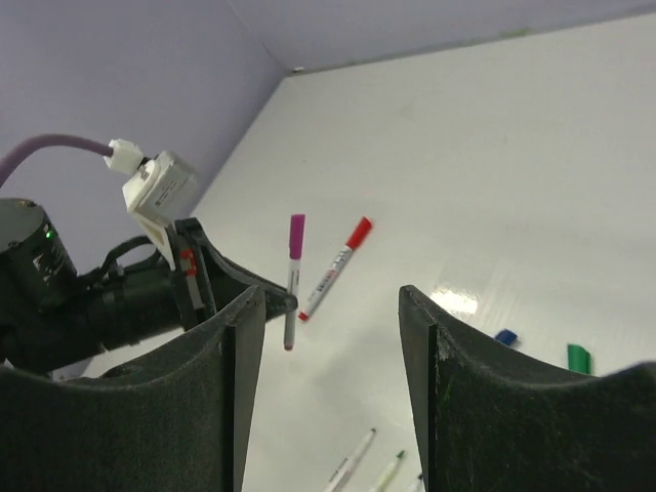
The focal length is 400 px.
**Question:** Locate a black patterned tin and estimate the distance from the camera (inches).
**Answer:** I can't answer that: there isn't a black patterned tin in the photo.

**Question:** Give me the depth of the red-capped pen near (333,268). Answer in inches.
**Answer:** about 18.5 in

